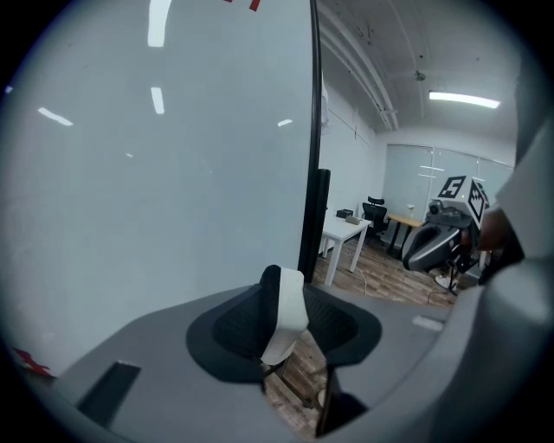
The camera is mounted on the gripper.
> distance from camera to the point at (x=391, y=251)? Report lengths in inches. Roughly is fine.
That's 87 inches.
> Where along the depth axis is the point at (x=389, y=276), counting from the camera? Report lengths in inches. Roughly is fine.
Its depth is about 59 inches.
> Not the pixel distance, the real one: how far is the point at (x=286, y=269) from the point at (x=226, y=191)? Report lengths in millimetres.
Just about 90 millimetres.
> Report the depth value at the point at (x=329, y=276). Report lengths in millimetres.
Looks like 1151 millimetres.
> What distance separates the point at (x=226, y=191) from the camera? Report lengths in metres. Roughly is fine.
Roughly 0.12 metres.
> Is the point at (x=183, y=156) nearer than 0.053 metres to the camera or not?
No.
